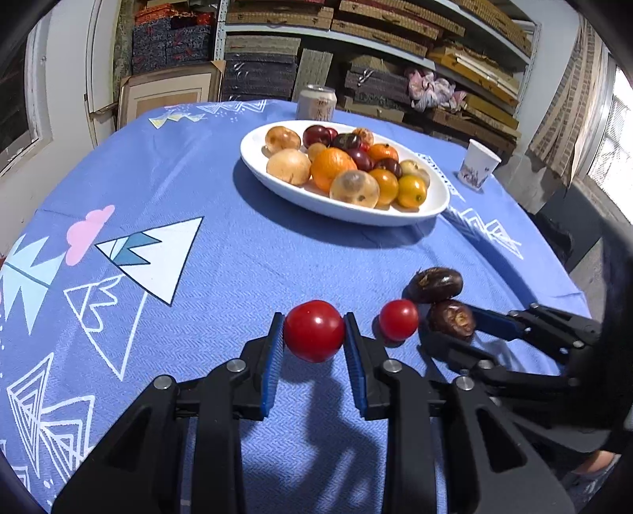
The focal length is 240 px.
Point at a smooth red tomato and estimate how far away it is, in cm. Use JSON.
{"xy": [313, 327], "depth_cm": 10.5}
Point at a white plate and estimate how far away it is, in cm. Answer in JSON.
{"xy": [306, 197], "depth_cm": 18.5}
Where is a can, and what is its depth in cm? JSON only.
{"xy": [317, 101], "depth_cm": 32.8}
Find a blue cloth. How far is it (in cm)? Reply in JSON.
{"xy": [106, 311], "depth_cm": 12.5}
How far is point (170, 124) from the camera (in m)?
0.355
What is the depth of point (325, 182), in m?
0.217
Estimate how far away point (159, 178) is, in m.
0.235
